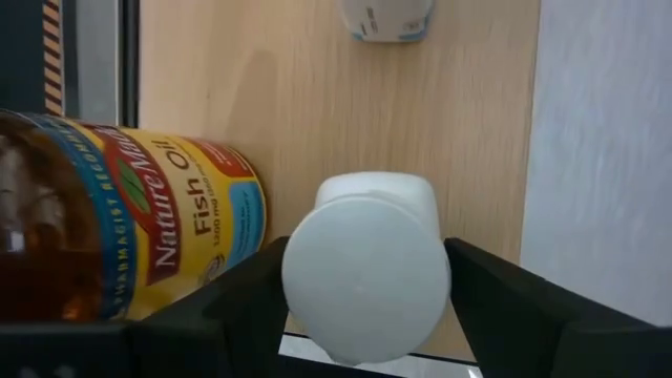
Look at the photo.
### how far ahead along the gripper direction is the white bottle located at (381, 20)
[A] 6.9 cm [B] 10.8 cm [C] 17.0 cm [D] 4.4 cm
A

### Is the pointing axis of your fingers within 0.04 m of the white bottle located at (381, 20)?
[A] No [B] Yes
A

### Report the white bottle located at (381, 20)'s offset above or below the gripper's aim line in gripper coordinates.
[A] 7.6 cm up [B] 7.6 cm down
A

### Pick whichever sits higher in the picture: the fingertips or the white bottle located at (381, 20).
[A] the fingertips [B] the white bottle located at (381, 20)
B

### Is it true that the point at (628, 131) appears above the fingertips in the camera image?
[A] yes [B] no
A

